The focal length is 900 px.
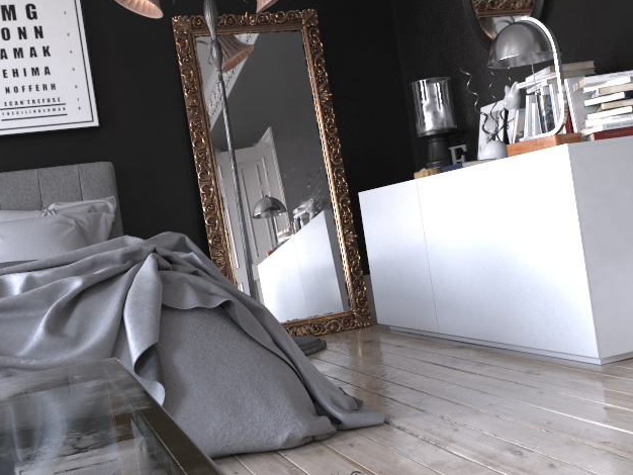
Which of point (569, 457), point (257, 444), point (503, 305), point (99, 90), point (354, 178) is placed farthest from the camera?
point (354, 178)

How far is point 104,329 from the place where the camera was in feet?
9.72

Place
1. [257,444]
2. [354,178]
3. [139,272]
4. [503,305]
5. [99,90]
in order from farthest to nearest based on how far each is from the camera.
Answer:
[354,178], [99,90], [503,305], [139,272], [257,444]

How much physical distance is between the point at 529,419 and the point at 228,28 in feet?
12.8

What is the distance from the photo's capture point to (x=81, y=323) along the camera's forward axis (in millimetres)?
3001

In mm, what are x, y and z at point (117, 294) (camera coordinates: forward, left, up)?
(3076, 662, -191)

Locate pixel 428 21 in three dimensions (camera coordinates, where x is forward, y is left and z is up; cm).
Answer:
(584, -73, 142)

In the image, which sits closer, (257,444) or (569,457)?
(569,457)

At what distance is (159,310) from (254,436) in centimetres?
52

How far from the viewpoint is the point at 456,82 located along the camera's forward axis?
558 centimetres

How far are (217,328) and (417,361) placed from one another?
1450mm

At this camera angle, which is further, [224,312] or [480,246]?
[480,246]

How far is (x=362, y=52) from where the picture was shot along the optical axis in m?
6.29

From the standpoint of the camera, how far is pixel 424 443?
109 inches

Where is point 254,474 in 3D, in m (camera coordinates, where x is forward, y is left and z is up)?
(2.73, 0.18, -0.71)

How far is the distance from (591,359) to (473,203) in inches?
39.1

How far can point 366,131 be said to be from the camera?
627cm

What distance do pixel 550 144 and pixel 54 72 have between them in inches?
131

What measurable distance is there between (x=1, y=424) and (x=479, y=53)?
472cm

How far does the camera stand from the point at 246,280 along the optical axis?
229 inches

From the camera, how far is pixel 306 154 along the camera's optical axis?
19.8 feet

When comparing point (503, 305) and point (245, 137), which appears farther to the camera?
point (245, 137)

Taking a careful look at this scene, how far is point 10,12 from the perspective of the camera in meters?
5.57
